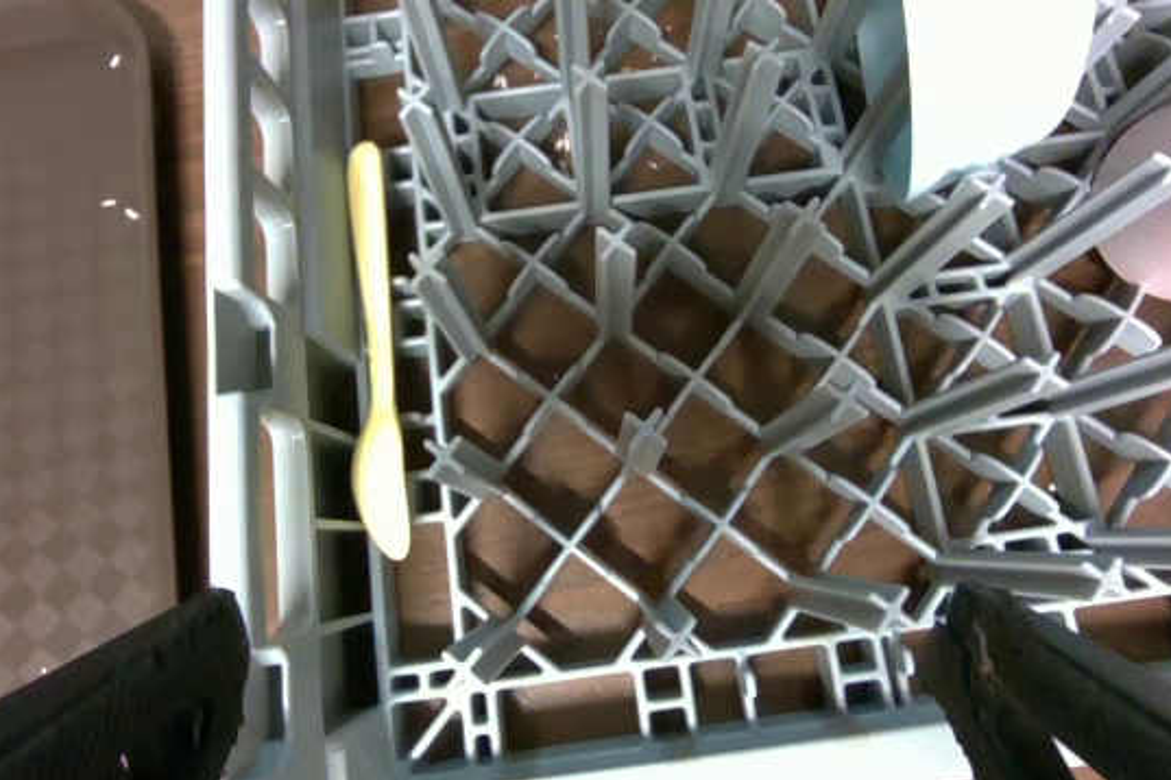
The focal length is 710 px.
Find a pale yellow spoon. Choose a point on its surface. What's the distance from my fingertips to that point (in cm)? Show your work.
Where the fingertips would meet: at (578, 649), depth ≈ 9.5 cm
Pale yellow spoon: at (373, 347), depth ≈ 25.8 cm
Ahead = object depth - fingertip depth = 25.8 - 9.5 = 16.3 cm
Right of the fingertips ≈ -7.5 cm
Down from the fingertips ≈ -5.0 cm
Total distance = √(ahead² + right² + down²) = √(16.3² + (-7.5)² + (-5.0)²) = 18.6 cm
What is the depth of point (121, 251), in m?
0.299
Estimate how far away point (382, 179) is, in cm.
27.1
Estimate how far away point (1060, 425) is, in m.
0.258
